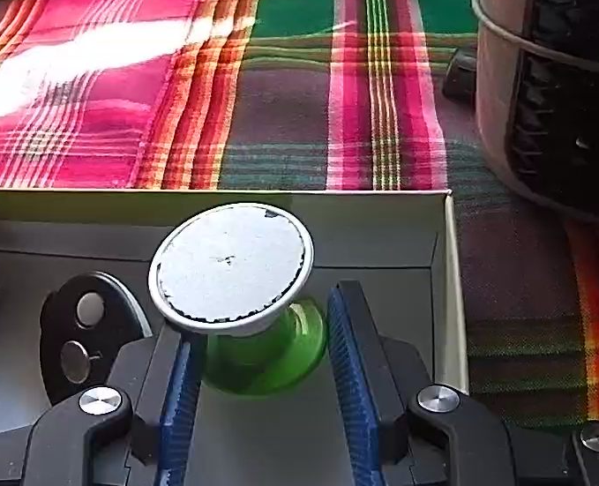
(1) What's the camera's distance to point (596, 277)?
Options: 14.4cm | 10.1cm | 7.1cm | 20.5cm
Solution: 14.4cm
(2) depth of point (49, 172)
Options: 9.4cm | 2.2cm | 4.6cm | 19.1cm
Solution: 19.1cm
(3) I'm trying to tell which is farther from the camera, point (134, 326) or point (455, 151).
Options: point (134, 326) | point (455, 151)
Solution: point (455, 151)
(4) Estimate the distance from the camera to point (512, 201).
Options: 16.1cm | 41.3cm | 10.0cm | 25.7cm
Solution: 16.1cm
(5) Estimate how far from the lens point (376, 272) is.
Options: 30.1cm | 15.2cm
Solution: 15.2cm
(6) What is the distance between the camera and point (34, 472)?
Options: 6.4cm | 4.2cm
Solution: 6.4cm
(7) So how far is point (376, 272) from point (49, 172)?
Options: 24.6cm | 47.5cm | 12.8cm
Solution: 12.8cm
(8) What is the true 3D distance from point (134, 326) to point (596, 277)?
Options: 12.8cm | 39.9cm | 18.7cm | 27.3cm
Solution: 12.8cm
